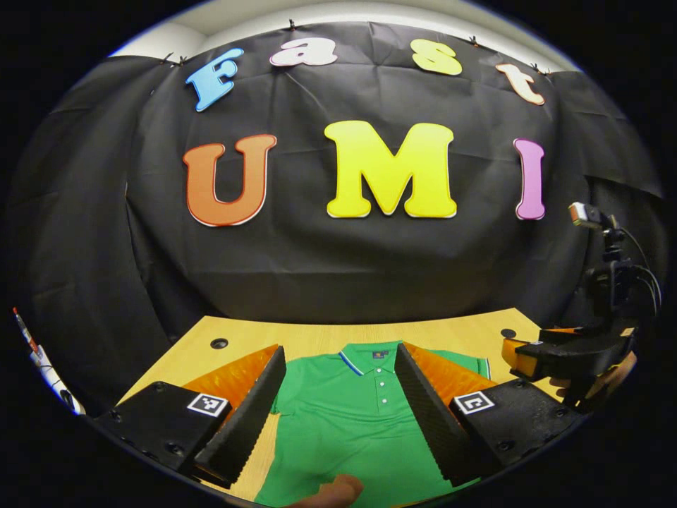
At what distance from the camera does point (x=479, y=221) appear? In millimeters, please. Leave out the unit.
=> 536
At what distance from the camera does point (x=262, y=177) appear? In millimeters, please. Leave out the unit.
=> 572
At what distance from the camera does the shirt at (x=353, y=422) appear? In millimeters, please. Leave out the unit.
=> 289
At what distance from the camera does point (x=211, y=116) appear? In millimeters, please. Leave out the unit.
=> 533
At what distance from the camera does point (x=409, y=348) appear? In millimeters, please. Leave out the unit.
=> 133
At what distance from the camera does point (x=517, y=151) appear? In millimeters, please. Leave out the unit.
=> 482
